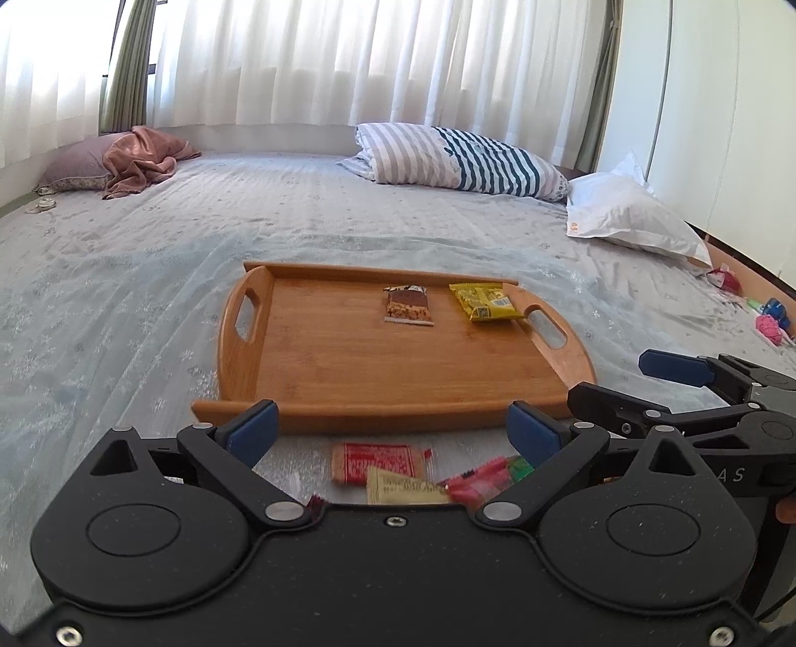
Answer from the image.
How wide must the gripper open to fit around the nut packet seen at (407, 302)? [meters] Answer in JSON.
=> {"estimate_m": 0.048}
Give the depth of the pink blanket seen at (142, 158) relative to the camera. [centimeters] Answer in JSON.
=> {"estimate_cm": 91.5}
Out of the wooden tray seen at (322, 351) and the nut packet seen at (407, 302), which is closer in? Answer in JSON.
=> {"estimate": "wooden tray"}
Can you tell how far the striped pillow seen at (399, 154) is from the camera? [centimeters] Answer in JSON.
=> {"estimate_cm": 118.6}
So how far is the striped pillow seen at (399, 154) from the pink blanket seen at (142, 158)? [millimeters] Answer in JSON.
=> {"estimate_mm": 873}
